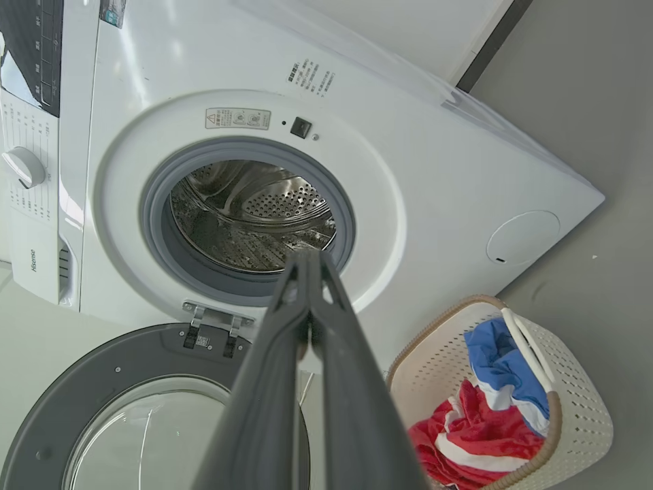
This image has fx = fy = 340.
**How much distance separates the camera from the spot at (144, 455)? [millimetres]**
Around 506 mm.

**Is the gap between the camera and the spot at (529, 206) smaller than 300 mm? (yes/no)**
No

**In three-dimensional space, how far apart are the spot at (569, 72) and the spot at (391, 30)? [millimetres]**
approx 423 mm

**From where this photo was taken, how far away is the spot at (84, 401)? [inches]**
Looks like 19.6 in.

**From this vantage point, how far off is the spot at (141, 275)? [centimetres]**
Roughly 58.4 cm from the viewpoint.

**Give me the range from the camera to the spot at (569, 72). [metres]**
That's 0.678 m.

